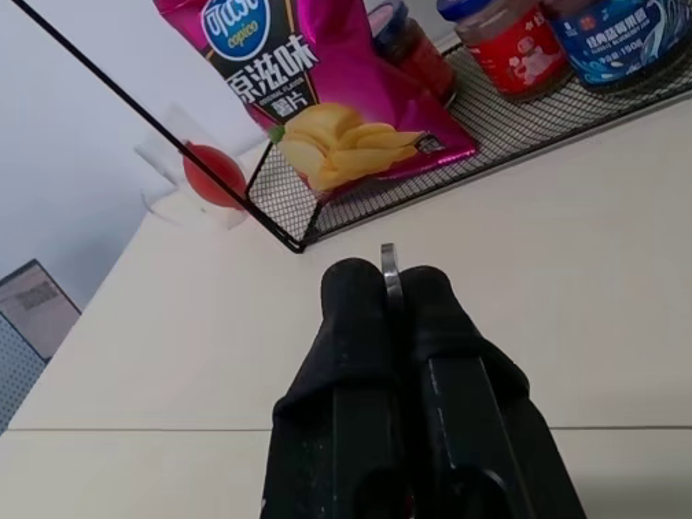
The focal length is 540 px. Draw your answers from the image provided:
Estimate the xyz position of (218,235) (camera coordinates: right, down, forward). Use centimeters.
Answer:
(-14.3, -2.8, 60.4)

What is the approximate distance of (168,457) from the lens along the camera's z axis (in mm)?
386

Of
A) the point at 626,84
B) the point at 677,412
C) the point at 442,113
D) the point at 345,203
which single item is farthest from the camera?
the point at 345,203

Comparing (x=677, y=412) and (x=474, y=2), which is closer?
(x=677, y=412)

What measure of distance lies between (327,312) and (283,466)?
2.9 centimetres

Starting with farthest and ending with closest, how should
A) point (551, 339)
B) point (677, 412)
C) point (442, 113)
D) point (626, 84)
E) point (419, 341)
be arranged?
point (442, 113) > point (626, 84) > point (551, 339) > point (677, 412) > point (419, 341)

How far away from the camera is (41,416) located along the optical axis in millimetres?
633

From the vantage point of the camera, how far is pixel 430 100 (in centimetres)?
35.9

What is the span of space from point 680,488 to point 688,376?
39mm

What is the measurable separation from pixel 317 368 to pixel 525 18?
315mm

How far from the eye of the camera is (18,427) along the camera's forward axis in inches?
26.20

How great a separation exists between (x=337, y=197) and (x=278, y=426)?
380mm

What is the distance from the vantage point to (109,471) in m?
0.433

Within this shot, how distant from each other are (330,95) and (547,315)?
0.187m

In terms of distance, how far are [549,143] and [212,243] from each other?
15.79 inches

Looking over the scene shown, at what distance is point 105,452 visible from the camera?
461 mm

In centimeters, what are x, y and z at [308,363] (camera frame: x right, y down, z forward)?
(-0.5, 1.4, 7.5)

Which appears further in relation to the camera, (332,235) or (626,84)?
(332,235)

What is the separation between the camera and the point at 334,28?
12.67 inches

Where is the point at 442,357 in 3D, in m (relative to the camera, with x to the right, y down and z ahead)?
(0.013, 0.013, 0.070)

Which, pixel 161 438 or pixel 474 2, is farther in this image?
pixel 161 438

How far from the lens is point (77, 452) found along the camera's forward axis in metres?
0.500

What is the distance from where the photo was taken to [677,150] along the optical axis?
257mm
